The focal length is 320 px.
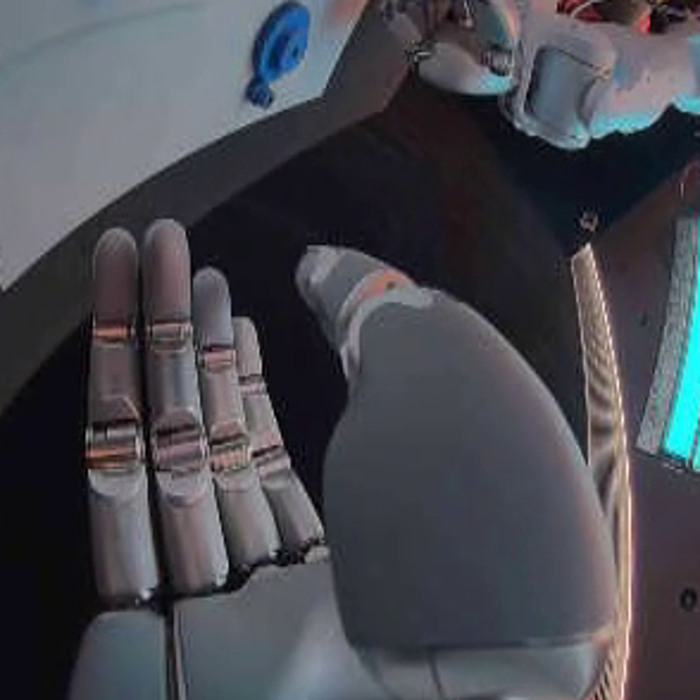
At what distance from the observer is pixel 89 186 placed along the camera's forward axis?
15.3 centimetres

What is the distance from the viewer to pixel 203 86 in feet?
0.627

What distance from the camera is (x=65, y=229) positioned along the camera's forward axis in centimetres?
15.3

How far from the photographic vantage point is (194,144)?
228 millimetres

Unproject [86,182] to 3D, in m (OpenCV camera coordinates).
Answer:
(-0.162, -0.087, 0.149)

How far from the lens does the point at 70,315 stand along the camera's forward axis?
21.0cm

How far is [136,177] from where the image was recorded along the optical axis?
19.1cm

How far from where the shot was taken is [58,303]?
190mm

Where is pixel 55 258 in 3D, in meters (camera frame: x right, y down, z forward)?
(-0.209, -0.056, 0.167)

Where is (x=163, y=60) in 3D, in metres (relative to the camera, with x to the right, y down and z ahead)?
(-0.109, -0.140, 0.143)

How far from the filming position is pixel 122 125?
0.486 feet

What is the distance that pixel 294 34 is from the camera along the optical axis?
214mm
